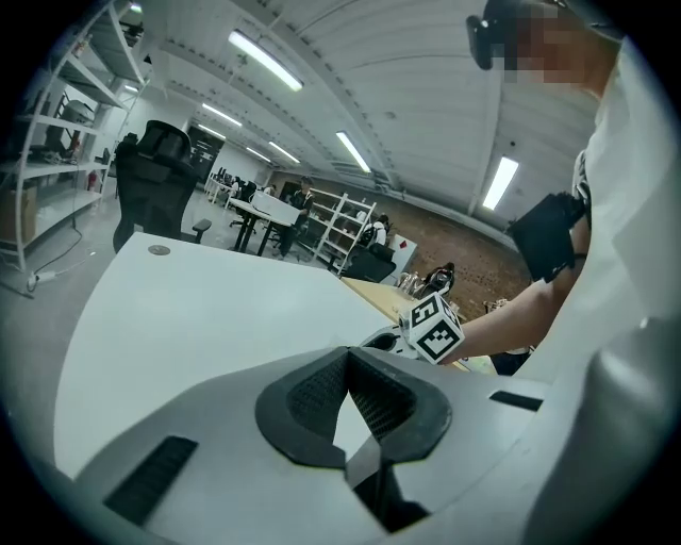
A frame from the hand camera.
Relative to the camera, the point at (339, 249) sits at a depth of 13 feet.
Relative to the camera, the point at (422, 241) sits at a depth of 12 feet.
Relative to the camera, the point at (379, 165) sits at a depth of 11 feet.
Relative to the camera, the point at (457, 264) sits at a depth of 10 feet.
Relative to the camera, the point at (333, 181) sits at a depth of 17 feet.
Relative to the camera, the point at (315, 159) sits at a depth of 14 feet.
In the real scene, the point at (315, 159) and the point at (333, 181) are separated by 3 feet, point to point.
